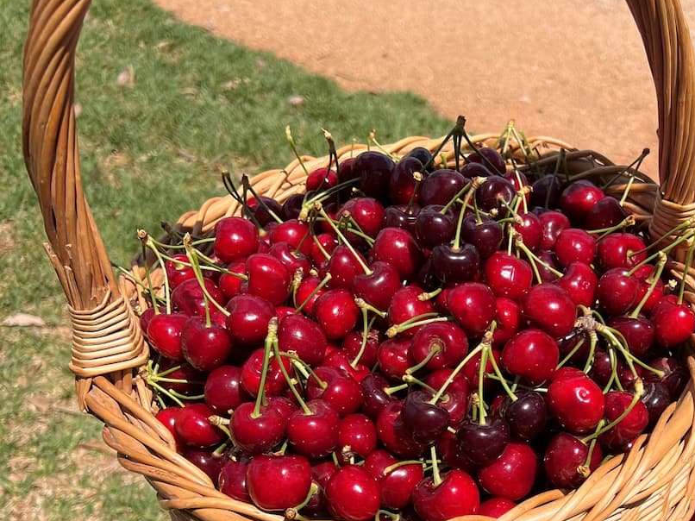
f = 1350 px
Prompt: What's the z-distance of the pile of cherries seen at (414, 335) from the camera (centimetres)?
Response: About 53.4 centimetres.

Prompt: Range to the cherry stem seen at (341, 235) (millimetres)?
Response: Around 565 millimetres.

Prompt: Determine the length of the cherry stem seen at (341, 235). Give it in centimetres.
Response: Somewhere around 4.0 centimetres.

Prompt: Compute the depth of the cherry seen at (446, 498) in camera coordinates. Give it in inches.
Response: About 19.3 inches from the camera.

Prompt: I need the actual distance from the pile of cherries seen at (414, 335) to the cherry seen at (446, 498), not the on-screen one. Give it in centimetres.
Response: Somewhere around 7.4 centimetres.

